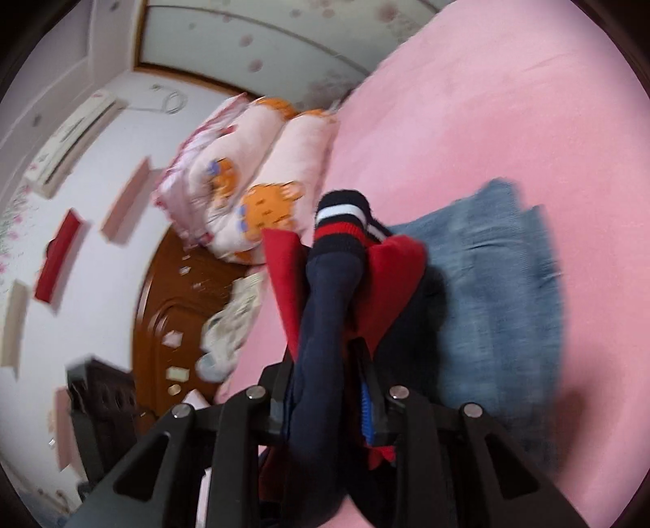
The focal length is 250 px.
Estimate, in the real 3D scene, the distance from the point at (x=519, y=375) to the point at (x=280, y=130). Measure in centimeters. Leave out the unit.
98.4
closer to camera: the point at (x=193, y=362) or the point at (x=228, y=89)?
point at (x=193, y=362)
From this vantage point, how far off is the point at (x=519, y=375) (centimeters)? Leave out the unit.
9.1
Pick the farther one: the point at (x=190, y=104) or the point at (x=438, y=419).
point at (x=190, y=104)
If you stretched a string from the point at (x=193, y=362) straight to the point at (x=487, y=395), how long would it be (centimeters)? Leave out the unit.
106.1
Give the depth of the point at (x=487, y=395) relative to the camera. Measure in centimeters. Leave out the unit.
10.1
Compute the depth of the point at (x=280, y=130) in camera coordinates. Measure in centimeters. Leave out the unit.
81.1
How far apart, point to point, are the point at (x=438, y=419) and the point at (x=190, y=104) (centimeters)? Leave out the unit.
203.0
